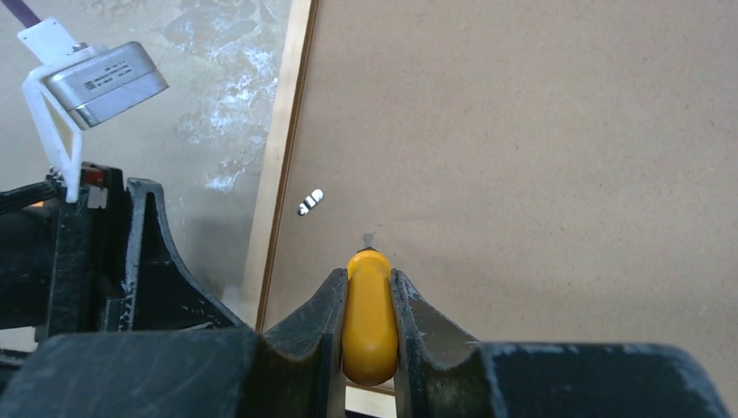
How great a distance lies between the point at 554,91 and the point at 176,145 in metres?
0.279

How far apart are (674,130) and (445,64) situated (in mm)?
147

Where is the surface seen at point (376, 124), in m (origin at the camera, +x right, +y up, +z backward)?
(0.000, 0.062, -0.261)

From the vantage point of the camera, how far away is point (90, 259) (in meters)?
0.168

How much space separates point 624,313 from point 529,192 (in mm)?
93

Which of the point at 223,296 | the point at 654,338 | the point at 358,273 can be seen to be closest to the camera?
the point at 358,273

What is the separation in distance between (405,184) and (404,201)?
1.2cm

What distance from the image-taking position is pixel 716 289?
22.1 cm

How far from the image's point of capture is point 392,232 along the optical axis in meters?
0.257

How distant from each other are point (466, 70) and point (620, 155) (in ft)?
0.363

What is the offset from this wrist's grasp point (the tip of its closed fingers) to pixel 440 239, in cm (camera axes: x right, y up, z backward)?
(4.5, 0.9, -10.3)

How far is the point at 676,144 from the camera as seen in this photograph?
227 millimetres

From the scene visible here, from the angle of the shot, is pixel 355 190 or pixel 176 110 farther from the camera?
pixel 176 110

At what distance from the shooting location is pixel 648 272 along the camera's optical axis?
0.227 meters

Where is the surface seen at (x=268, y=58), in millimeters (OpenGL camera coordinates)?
(-82, 119, -288)

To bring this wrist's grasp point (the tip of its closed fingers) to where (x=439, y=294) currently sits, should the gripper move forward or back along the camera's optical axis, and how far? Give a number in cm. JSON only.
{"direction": "forward", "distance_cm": 10.2}

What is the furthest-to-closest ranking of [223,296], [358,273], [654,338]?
[223,296] → [654,338] → [358,273]

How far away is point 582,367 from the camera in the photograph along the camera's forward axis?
3.2cm

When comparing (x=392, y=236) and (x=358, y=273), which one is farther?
(x=392, y=236)

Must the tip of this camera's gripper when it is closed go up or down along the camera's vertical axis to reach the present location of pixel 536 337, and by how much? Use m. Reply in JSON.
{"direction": "down", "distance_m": 0.052}

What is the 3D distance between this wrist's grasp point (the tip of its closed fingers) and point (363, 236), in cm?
11.4

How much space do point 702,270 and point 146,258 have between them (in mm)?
310

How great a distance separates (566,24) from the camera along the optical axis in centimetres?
24.4

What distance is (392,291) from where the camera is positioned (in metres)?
0.116

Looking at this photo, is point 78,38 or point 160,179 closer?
point 160,179

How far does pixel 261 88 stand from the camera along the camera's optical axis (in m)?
0.287

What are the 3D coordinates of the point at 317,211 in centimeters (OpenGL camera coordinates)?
(-4.2, 0.2, -26.9)
